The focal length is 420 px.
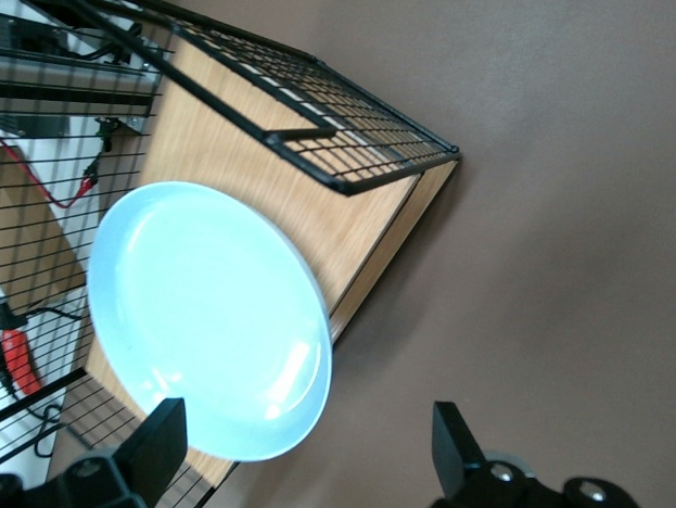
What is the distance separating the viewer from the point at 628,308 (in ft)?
1.06

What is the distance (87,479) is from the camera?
10.2cm

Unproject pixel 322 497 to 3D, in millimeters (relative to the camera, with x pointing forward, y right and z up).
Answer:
(508, -19, -299)

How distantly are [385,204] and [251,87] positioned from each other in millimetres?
96

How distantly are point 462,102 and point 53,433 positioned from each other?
0.84 meters

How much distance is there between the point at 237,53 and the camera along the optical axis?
0.737 ft

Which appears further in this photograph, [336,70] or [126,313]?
[336,70]

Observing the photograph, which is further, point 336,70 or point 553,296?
point 336,70

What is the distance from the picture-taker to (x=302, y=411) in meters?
0.27

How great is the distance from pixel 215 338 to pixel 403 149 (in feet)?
0.57

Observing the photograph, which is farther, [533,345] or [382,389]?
[382,389]

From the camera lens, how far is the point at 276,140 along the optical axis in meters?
0.13

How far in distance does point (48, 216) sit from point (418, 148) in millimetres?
527

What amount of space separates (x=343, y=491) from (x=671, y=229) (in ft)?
1.40

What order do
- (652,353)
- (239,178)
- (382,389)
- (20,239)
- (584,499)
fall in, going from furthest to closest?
(20,239), (382,389), (652,353), (239,178), (584,499)

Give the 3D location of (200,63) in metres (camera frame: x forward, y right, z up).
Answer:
(0.231, -0.076, 0.105)

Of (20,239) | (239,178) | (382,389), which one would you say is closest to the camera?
(239,178)

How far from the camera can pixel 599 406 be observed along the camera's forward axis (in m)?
0.35

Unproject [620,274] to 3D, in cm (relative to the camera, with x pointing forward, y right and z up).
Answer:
(31.9, 21.7, -1.5)

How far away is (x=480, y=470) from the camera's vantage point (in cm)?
10.6

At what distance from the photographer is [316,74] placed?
13.11 inches

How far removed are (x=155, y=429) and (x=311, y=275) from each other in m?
0.12

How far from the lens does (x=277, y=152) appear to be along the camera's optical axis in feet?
0.41
